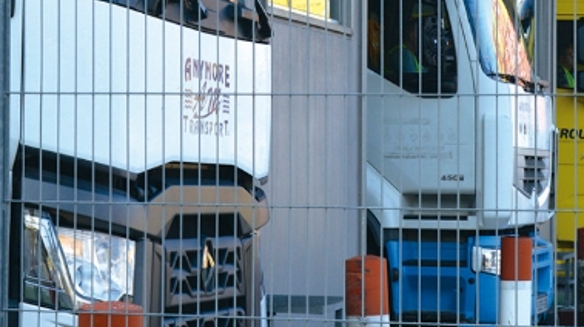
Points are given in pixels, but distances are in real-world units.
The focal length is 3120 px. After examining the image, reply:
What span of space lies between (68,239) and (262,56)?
1.80 m

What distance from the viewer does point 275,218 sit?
14.5 m

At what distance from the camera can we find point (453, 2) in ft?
61.0

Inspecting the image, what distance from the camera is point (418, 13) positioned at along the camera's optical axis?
60.3 feet

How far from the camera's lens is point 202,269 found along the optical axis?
34.8 feet

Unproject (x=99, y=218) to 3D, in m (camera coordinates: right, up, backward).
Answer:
(-0.61, -0.17, -9.84)

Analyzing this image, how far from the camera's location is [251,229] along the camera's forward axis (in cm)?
1053

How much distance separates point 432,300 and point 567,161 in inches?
147

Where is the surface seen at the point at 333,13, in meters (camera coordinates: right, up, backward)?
(0.25, 0.89, -18.44)

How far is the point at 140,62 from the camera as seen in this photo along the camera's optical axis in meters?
9.97

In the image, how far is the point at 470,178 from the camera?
18833mm

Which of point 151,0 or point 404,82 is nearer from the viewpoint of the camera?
point 151,0

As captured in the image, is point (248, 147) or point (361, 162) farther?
point (361, 162)

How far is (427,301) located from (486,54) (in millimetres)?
1530

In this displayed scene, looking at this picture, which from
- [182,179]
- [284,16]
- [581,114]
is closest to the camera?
[182,179]

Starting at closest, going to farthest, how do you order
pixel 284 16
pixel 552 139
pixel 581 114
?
pixel 552 139
pixel 284 16
pixel 581 114

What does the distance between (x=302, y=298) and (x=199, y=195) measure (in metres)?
2.22

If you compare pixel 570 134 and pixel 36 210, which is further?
pixel 570 134

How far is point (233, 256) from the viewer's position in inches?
431

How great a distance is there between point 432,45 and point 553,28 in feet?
17.5

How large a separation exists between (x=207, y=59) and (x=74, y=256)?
35.7 inches

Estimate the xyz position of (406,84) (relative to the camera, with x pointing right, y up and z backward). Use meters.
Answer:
(0.66, 0.46, -17.95)

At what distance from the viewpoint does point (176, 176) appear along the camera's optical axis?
10285 millimetres
